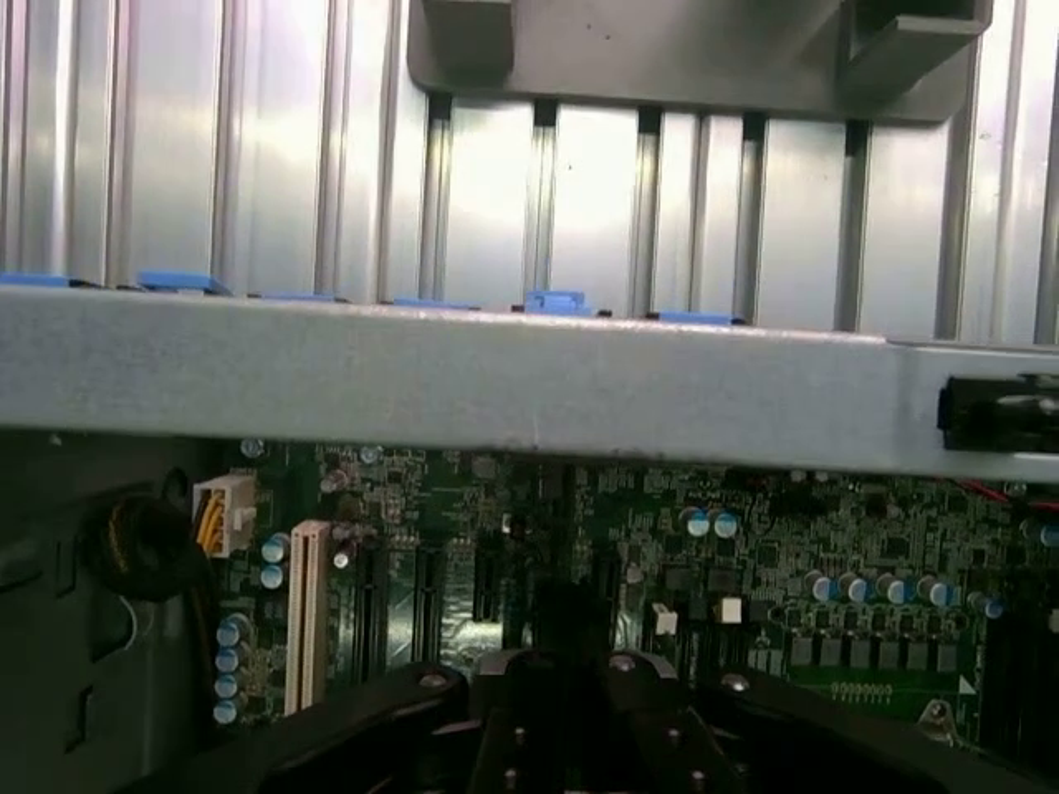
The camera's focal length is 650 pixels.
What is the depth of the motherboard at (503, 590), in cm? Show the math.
Actual span ~ 27.3 cm
Endpoints: (220, 585), (998, 599)
Span in the image = sqrt((998 - 220)**2 + (599 - 585)**2) = 778 px
Depth = focal length * actual span / span in the image = 650 * 27.3 / 778 = 22.8 cm
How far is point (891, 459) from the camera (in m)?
0.08
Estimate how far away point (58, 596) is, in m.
0.16
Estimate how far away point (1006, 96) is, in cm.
24.7
